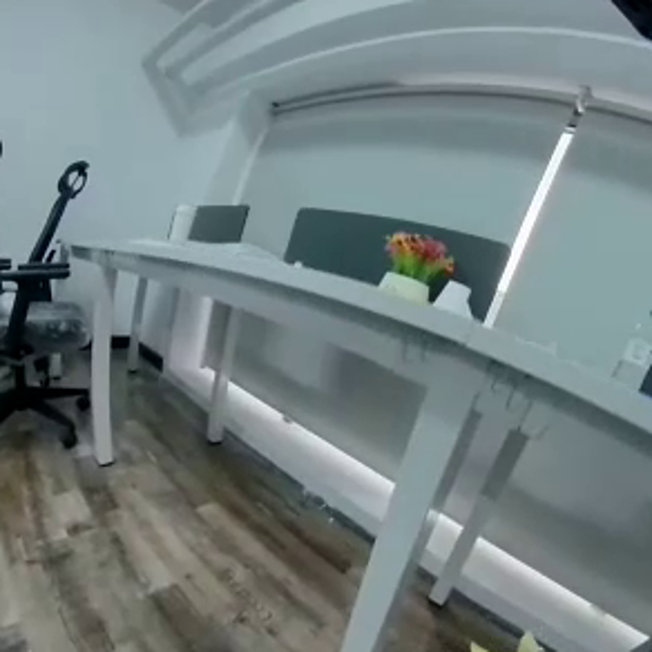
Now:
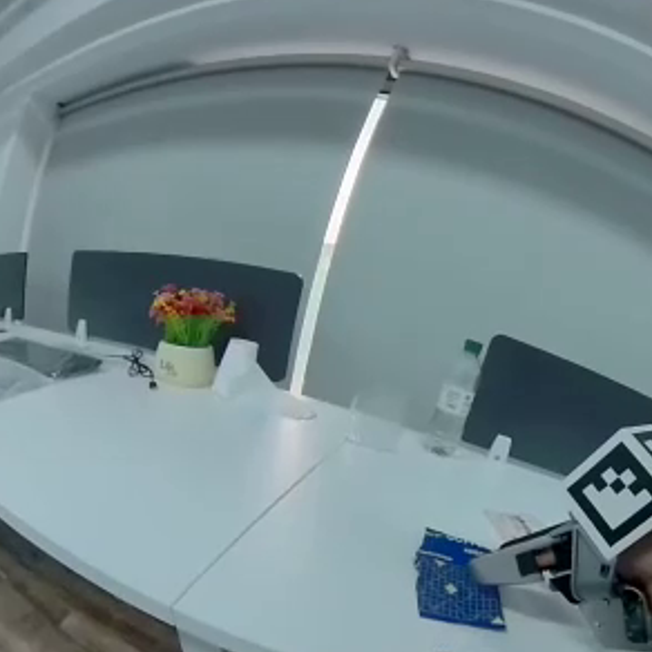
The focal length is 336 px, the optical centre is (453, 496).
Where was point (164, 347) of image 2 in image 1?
[390, 276]
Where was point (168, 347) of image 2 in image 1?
[395, 276]
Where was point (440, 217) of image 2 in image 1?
[621, 226]
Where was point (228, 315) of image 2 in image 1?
[448, 265]
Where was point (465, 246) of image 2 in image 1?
[641, 252]
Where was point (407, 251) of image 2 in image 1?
[590, 251]
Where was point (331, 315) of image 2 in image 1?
[516, 298]
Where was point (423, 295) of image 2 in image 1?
[601, 289]
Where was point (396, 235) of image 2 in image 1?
[581, 237]
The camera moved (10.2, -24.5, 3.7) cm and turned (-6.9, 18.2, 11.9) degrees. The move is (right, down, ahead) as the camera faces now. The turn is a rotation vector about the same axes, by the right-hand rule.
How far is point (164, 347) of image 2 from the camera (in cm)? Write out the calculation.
Same point in image 1: (390, 276)
Lens distortion: too large to triangulate
Estimated depth ≈ 49.8 cm
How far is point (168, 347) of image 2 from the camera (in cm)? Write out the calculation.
Same point in image 1: (395, 276)
Lens distortion: too large to triangulate
Estimated depth ≈ 49.9 cm
